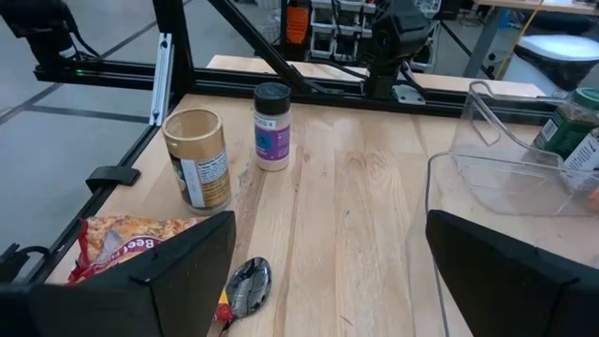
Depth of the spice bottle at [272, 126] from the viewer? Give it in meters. 0.368 meters
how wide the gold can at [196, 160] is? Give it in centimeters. 5.3 centimeters
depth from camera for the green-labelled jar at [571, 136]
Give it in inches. 16.7 inches
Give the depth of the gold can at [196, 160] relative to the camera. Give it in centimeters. 29.7 centimeters
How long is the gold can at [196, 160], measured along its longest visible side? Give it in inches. 4.4 inches
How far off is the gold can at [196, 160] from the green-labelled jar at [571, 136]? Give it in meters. 0.508 meters
